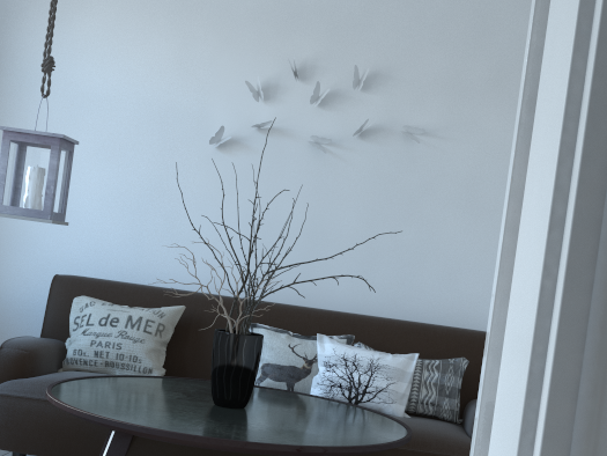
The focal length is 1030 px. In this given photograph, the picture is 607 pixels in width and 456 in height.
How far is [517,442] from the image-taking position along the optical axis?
955 millimetres

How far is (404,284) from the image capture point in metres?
4.93

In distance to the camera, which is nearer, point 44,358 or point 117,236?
point 44,358

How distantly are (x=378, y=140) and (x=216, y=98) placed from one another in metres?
0.81

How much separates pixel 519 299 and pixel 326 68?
401cm

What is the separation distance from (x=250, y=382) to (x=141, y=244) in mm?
1585

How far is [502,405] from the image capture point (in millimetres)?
1098

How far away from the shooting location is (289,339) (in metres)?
4.50

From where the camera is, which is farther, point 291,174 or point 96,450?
point 291,174

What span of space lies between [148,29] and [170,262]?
1134 mm

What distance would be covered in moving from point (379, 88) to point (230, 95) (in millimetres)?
724

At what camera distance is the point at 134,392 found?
372cm

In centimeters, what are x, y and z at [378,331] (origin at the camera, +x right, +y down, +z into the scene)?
(35, 48, 469)

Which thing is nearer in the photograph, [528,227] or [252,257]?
[528,227]

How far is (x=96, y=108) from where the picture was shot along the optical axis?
508 cm

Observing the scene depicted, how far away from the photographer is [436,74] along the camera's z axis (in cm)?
496

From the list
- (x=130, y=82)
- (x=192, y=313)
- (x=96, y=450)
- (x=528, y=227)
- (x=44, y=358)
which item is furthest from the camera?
(x=130, y=82)

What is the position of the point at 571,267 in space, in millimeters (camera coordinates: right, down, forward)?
(243, 36, 917)

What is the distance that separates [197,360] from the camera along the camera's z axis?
4698 mm

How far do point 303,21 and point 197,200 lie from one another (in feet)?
3.31

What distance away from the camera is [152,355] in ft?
14.9

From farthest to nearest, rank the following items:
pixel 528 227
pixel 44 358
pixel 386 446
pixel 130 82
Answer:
pixel 130 82, pixel 44 358, pixel 386 446, pixel 528 227

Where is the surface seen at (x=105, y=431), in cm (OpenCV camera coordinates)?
(-77, 80, 402)
